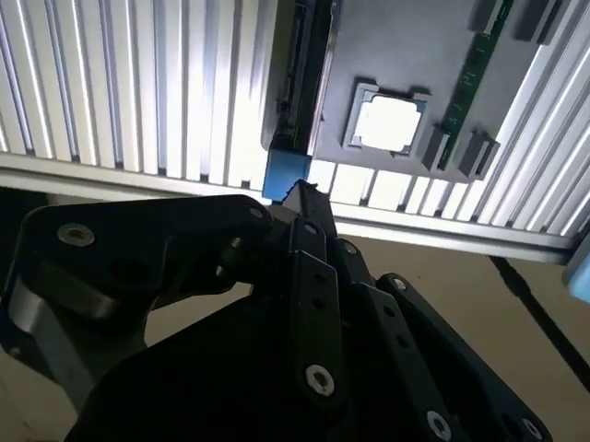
In this image, the depth of the little chip near (390, 123) is roughly thirty centimetres.
From where the picture was taken, the spot at (501, 60) is about twenty-nine centimetres away.
As the crow flies, the spot at (23, 87) to the spot at (543, 212) is fifty centimetres.
Relative to the camera, the spot at (456, 144) sits at a depth of thirty centimetres.
